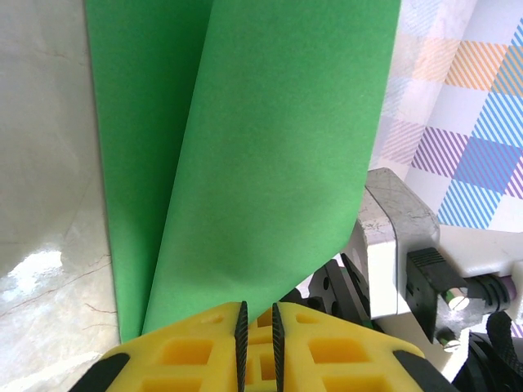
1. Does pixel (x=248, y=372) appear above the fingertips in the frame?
No.
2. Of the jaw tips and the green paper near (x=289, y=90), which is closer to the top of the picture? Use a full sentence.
The green paper near (x=289, y=90) is nearer the top of the picture than the jaw tips.
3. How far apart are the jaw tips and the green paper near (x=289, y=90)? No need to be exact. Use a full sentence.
The distance separating the green paper near (x=289, y=90) from the fingertips is 0.06 m.
